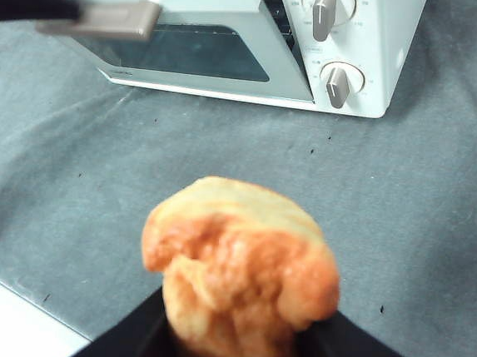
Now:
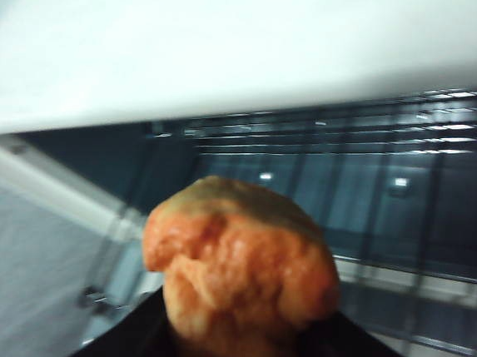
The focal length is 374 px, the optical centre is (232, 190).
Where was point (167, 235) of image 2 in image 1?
moved
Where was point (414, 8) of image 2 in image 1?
out of view
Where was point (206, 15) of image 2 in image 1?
out of view
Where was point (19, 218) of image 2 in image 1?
[10, 71]
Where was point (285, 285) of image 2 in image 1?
moved
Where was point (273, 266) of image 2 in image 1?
moved
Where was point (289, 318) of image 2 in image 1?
on the gripper
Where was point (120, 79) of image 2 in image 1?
out of view
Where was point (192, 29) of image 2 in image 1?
out of view
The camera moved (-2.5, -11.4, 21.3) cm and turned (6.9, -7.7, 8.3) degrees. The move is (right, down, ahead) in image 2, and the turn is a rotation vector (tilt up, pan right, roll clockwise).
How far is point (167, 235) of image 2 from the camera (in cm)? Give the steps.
Match in image 1: it moved, so can't triangulate
Depth by eye: about 8.1 cm
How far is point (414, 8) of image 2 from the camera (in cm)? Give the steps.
Match in image 1: out of view, so can't triangulate
Depth by eye: about 5.5 cm
